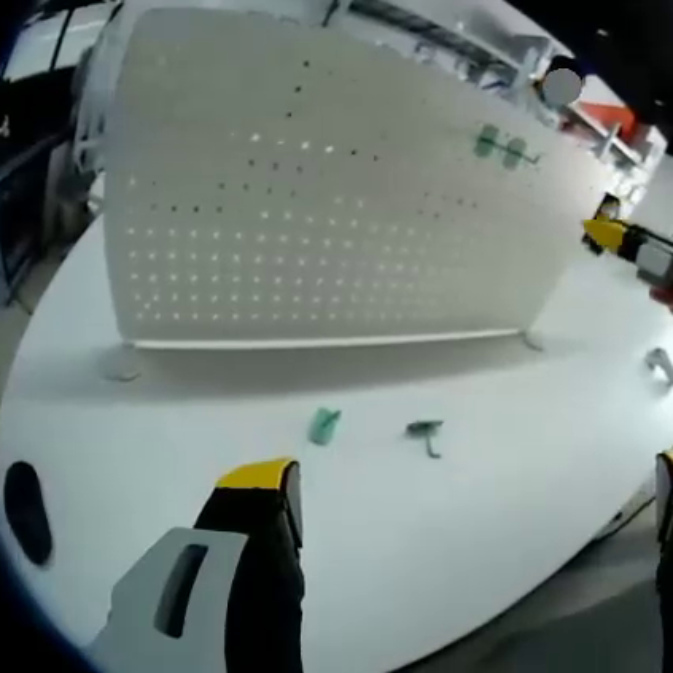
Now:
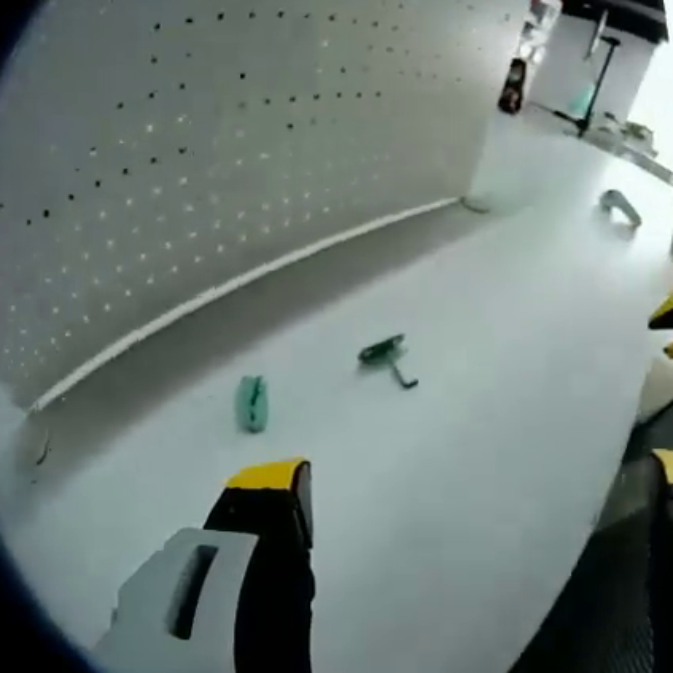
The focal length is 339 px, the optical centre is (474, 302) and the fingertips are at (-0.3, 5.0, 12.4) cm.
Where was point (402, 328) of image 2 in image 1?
[444, 417]
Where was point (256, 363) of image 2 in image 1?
[332, 402]
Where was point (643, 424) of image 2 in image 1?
[598, 539]
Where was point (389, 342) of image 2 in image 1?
[431, 423]
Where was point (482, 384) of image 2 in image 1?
[489, 474]
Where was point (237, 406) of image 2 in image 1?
[310, 424]
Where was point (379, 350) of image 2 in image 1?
[422, 426]
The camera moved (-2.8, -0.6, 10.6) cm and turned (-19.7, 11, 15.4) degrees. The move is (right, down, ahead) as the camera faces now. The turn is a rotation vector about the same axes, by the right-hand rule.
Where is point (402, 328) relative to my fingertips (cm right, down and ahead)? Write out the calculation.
In image 1: (444, 417)
Lens distortion: too large to triangulate
Depth ≈ 31.0 cm
Right of the camera = (x - centre x) × depth / focal length = (402 - 474) × 31.0 / 339 = -6.6 cm
Down from the camera = (y - centre y) × depth / focal length = (328 - 302) × 31.0 / 339 = 2.4 cm
Offset = (right, down, depth) - fingertips = (-6.6, 2.4, 31.0) - (-0.3, 5.0, 12.4) = (-6.3, -2.6, 18.6) cm
Between the fingers? no
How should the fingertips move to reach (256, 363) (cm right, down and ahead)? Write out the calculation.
In image 1: (332, 402)
Lens distortion: too large to triangulate
Depth ≈ 23.3 cm
Right of the camera ≈ -17.9 cm
Down from the camera ≈ 5.0 cm
Offset = (right, down, depth) - fingertips = (-17.9, 5.0, 23.3) - (-0.3, 5.0, 12.4) = (-17.6, 0.0, 10.9) cm
Between the fingers? no
